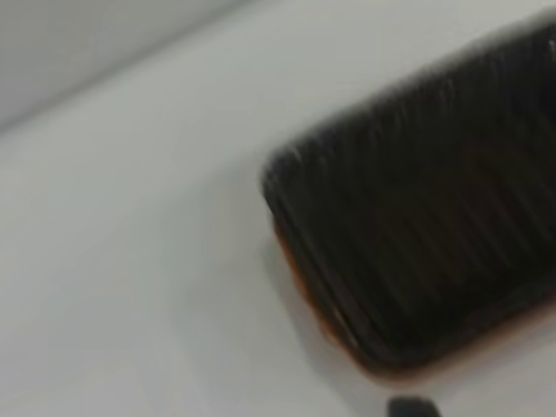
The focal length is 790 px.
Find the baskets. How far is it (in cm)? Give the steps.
Position in the image: (487, 196)
Endpoints: (432, 70), (545, 305)
Apparent size = √((545 - 432)² + (305 - 70)²) = 261 px
Actual size ≈ 20.3 cm
Distance = focal length × actual size / apparent size = 790 × 20.3 / 261 = 61.4 cm
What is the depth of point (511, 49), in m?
0.633
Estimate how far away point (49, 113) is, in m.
0.772
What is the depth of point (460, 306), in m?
0.602
